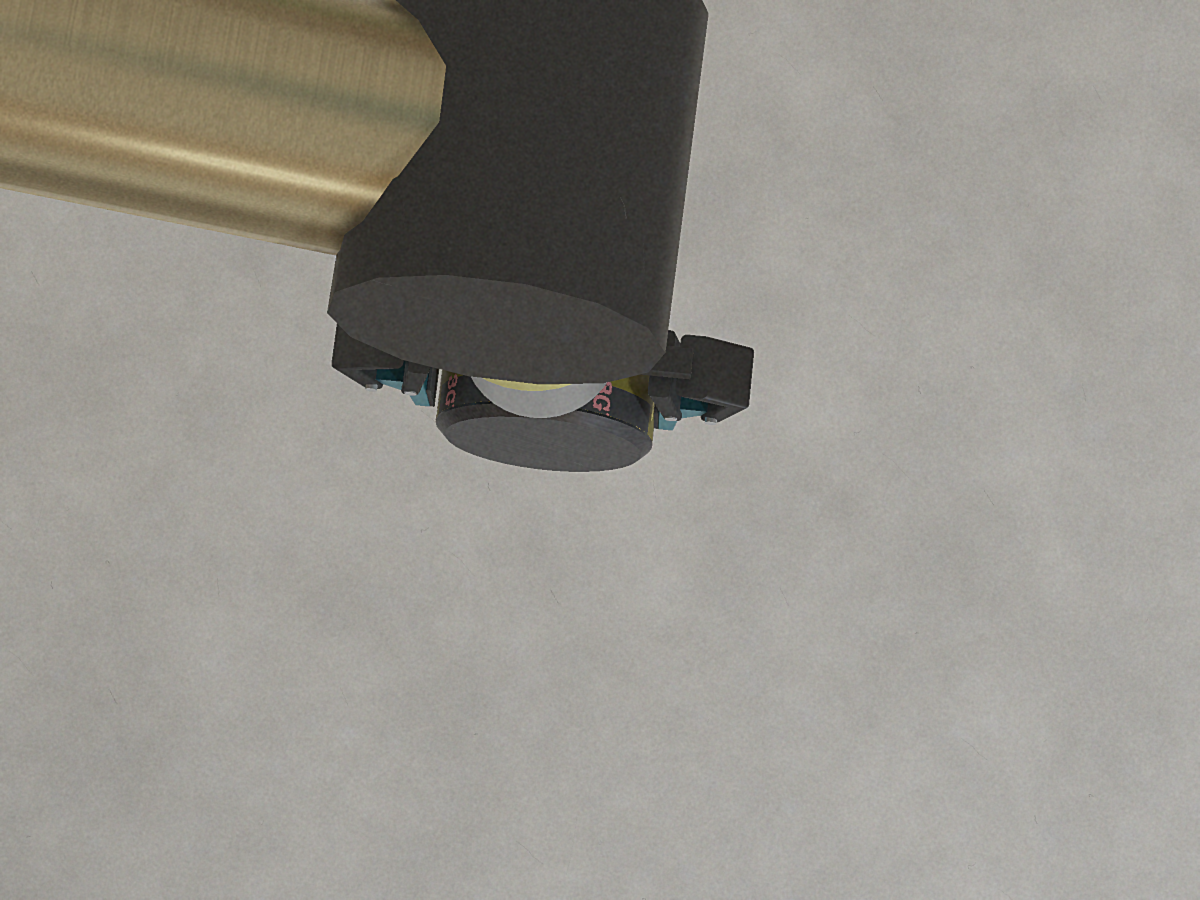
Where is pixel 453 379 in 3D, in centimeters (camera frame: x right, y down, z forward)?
(-5.6, -2.7, 106.8)

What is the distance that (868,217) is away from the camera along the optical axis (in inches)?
55.63

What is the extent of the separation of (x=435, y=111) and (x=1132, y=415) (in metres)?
0.673

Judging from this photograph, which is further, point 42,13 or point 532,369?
point 532,369

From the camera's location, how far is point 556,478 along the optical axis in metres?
1.379

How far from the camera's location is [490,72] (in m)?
0.791

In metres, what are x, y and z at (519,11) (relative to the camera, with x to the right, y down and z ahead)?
(-0.023, -0.125, 0.796)

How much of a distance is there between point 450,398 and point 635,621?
0.320 m

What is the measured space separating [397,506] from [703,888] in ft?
0.787

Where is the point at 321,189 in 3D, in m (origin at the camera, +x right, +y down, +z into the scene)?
(-0.080, -0.074, 0.795)

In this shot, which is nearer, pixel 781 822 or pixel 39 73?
pixel 39 73

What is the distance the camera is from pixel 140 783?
4.402 ft

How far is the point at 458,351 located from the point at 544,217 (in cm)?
7.9

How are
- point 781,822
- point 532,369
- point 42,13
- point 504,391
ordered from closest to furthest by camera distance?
point 42,13
point 532,369
point 504,391
point 781,822

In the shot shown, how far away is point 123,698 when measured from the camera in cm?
135.3

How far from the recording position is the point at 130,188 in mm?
795

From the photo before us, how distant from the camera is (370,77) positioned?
791 millimetres

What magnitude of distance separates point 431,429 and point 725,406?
384mm

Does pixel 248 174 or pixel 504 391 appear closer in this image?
pixel 248 174

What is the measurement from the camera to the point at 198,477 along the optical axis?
1381mm

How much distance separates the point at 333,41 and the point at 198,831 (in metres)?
0.633

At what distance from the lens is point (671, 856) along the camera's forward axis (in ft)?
4.363

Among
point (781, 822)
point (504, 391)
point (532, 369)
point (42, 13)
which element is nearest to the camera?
point (42, 13)
